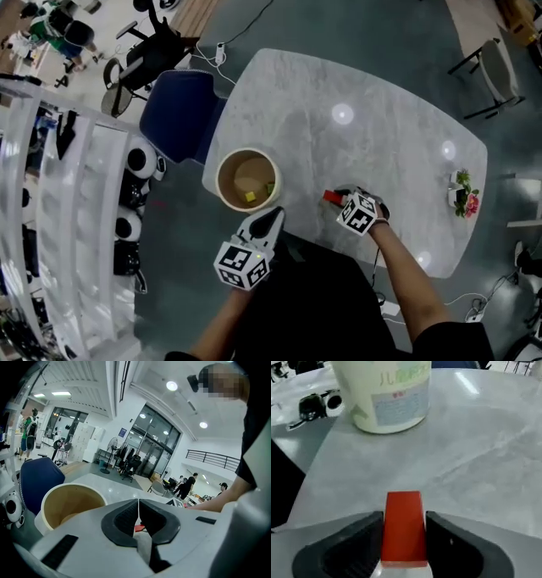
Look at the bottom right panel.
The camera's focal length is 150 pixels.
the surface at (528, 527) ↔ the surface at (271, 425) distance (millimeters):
2351
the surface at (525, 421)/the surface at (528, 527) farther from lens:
surface at (525, 421)
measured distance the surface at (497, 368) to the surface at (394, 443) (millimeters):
3911
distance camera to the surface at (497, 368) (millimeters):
2662
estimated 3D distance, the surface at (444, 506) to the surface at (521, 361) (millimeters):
3668
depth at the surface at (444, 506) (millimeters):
196
